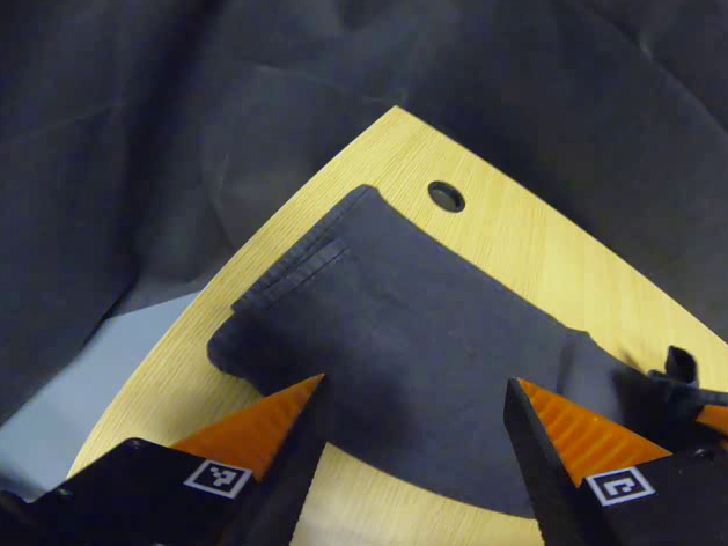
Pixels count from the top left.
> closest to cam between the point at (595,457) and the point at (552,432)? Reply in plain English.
Between the point at (595,457) and the point at (552,432), the one closer to the camera is the point at (595,457).
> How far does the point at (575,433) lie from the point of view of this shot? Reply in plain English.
Seen from the camera, the point at (575,433) lies at a depth of 10.1 cm.
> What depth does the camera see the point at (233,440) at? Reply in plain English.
The point at (233,440) appears at a camera distance of 10.4 cm.
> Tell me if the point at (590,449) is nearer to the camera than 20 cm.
yes
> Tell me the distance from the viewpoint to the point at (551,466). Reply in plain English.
The point at (551,466) sits 8.6 cm from the camera.
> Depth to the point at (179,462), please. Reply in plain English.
By my estimate, the point at (179,462) is 8.1 cm from the camera.
